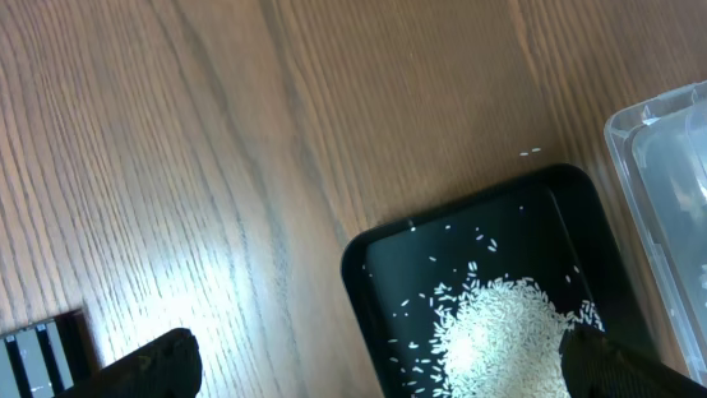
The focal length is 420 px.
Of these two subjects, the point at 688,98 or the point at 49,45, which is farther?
the point at 49,45

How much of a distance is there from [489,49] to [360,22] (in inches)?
4.17

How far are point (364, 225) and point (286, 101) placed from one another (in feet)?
0.371

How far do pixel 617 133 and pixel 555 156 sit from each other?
0.175 feet

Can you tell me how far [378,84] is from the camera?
32.6 centimetres

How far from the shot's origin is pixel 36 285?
313 mm

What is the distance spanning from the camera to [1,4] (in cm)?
33.2

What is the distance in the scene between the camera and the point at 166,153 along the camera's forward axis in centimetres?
32.2

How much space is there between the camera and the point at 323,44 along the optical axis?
0.329 metres

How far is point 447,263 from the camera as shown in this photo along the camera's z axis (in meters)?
0.312

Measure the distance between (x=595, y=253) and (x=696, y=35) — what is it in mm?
211

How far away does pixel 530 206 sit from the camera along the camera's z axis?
315 millimetres

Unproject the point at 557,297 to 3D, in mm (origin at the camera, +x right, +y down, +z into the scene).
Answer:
(157, 76, 309)

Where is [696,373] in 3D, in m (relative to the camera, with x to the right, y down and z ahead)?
(0.271, 0.138, 0.308)

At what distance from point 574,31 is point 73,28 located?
0.398m

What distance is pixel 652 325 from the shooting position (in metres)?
0.310

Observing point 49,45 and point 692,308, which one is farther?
point 49,45

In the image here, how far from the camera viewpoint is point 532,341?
30.6 centimetres

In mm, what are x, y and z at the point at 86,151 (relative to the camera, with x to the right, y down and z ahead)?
(-201, -36, 322)

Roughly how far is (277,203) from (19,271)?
19.3 cm
